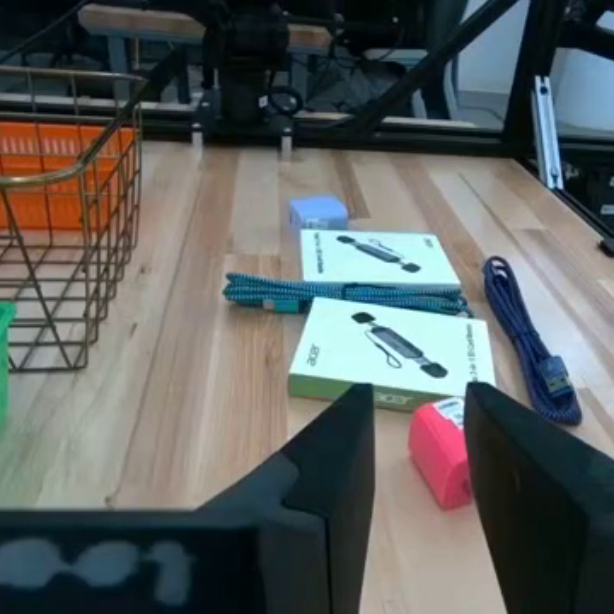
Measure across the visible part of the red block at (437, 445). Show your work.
Actual size ~ 4.8 cm
Opposite edges: (434, 403), (443, 509)
Size in the image = sqrt((443 - 434)**2 + (509 - 403)**2) = 106 px
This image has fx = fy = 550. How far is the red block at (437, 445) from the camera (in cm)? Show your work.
Distance = focal length * actual size / size in the image = 550 * 4.8 / 106 = 24.9 cm
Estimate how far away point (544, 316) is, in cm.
41.0
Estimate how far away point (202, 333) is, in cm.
34.8
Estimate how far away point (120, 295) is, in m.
0.38
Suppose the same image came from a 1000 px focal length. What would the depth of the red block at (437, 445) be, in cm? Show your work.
Distance = focal length * actual size / size in the image = 1000 * 4.8 / 106 = 45.3 cm
